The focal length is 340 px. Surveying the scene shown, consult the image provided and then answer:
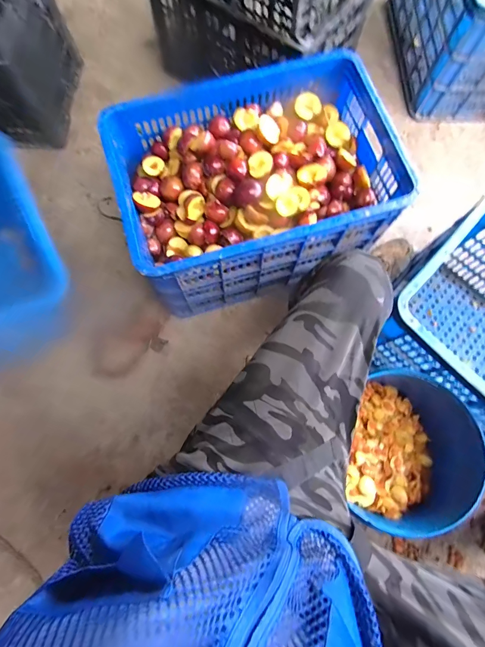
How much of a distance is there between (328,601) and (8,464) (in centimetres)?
76.8

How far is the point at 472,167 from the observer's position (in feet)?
3.44

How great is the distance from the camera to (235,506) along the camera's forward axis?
0.38 meters

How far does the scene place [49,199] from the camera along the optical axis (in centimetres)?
100.7

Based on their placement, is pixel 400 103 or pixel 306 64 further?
pixel 400 103

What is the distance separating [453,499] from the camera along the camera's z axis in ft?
2.12

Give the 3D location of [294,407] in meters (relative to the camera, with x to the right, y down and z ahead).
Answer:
(0.061, 0.099, 0.402)

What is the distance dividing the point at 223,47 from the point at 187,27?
0.12 meters

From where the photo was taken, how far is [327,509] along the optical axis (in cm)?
43.7

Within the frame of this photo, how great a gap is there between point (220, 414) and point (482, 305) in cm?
81.8

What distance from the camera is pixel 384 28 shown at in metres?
1.16

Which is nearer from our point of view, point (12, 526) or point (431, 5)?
point (12, 526)

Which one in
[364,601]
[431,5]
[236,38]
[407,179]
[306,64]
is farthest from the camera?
[431,5]

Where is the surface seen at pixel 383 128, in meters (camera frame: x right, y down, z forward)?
(0.282, -0.390, 0.680)

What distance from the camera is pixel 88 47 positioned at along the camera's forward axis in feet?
3.60

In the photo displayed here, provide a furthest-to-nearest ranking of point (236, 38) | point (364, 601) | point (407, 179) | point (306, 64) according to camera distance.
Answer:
point (236, 38), point (306, 64), point (407, 179), point (364, 601)

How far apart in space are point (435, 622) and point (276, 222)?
64.8cm

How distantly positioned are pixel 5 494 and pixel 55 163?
872mm

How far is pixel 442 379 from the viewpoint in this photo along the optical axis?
623 mm

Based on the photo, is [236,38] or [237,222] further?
[236,38]

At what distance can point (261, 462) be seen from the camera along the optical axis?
16.35 inches

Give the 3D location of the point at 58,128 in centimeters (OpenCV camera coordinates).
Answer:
(-59.3, -62.6, 109.3)

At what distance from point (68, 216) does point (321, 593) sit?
3.536 ft
